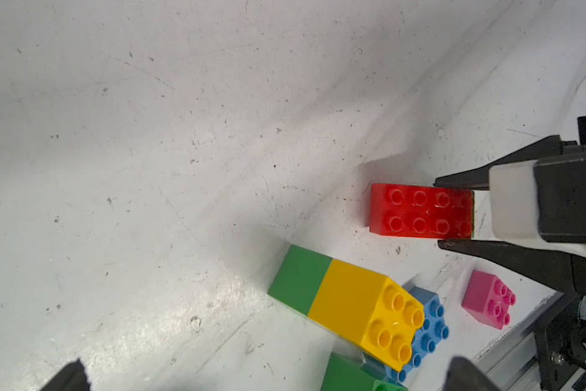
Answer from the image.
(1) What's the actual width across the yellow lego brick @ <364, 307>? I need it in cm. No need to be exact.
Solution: Around 3 cm across.
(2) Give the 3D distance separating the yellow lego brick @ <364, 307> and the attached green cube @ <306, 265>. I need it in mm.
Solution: ~48 mm
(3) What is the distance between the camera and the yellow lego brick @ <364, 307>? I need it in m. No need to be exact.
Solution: Close to 0.19 m.
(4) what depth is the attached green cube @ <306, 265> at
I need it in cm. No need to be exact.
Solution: Estimated at 24 cm.
